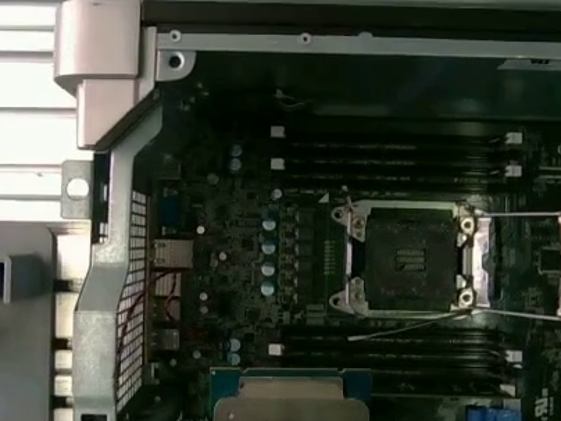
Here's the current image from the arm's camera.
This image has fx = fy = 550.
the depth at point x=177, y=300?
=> 0.337 m
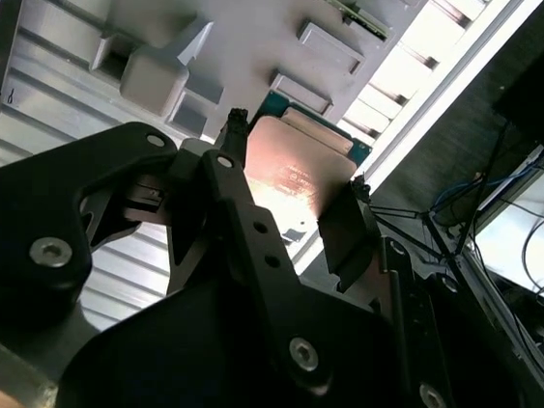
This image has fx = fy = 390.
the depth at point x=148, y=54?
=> 0.192 m
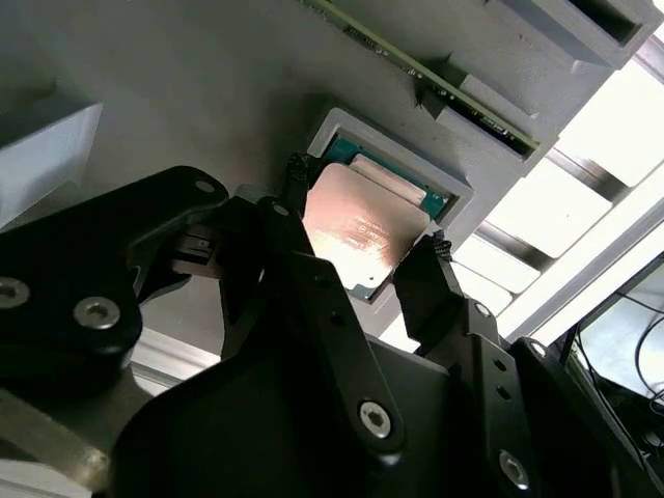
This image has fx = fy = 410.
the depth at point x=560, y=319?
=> 0.198 m
